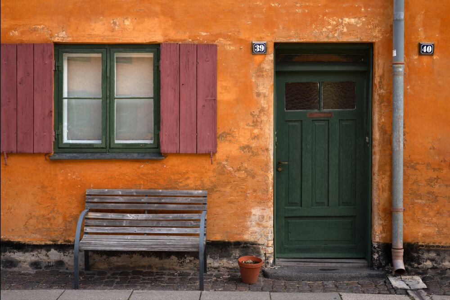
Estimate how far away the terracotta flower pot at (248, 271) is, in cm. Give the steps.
Endpoints: (250, 255), (250, 284)
Physical size ≈ 31.2 cm
Apparent size = 284 - 255 = 29 px
Focal length ≈ 430 px
Distance from the camera = focal length * physical size / apparent size = 430 * 31.2 / 29 = 462.6 cm
